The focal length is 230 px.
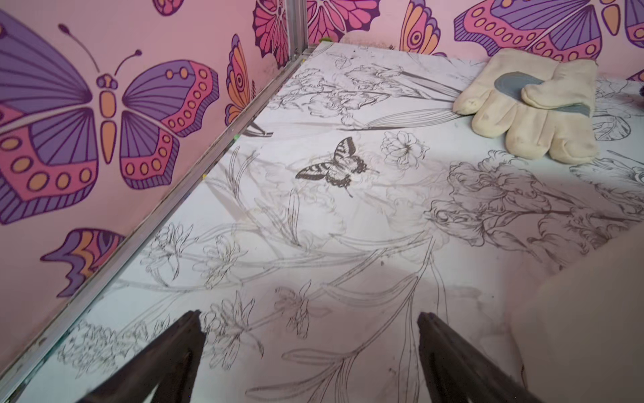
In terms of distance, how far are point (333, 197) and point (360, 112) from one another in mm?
145

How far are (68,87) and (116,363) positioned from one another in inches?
8.19

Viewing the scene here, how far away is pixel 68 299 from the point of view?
226 millimetres

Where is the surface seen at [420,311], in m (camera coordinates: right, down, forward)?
(0.081, 0.079, 0.168)

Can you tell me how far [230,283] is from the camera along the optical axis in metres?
0.19

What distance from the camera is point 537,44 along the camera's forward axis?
35.0 cm

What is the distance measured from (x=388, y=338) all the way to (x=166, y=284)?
0.18 m

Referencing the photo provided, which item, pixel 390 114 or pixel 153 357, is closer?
pixel 153 357

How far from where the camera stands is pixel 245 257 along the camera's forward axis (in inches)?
7.84

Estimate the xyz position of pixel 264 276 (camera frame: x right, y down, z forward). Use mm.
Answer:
(-40, 62, 189)

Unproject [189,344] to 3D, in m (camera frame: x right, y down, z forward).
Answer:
(-0.046, 0.052, 0.085)

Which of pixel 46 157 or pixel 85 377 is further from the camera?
pixel 46 157

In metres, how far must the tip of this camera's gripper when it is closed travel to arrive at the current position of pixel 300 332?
0.08

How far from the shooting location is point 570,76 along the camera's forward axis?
0.30 m

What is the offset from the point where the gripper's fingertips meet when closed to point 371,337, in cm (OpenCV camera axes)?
(4.2, 4.2, 6.4)

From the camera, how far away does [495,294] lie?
171 millimetres

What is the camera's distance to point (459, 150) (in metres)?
0.26

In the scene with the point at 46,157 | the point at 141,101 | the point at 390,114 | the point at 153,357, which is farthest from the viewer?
the point at 390,114

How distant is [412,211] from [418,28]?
346mm

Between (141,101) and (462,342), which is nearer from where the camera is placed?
(462,342)

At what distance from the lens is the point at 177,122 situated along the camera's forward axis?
28.9 cm

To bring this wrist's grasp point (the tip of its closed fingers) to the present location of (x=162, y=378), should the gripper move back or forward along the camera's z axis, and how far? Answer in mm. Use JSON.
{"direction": "back", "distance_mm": 25}

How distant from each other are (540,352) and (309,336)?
0.454 feet

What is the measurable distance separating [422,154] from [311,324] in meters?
0.21

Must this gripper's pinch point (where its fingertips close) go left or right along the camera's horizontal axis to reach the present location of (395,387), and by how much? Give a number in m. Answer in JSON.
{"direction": "right", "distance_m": 0.054}

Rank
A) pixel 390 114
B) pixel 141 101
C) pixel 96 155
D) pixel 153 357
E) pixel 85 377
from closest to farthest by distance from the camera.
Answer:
1. pixel 153 357
2. pixel 85 377
3. pixel 96 155
4. pixel 141 101
5. pixel 390 114

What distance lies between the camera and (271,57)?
44.0 cm
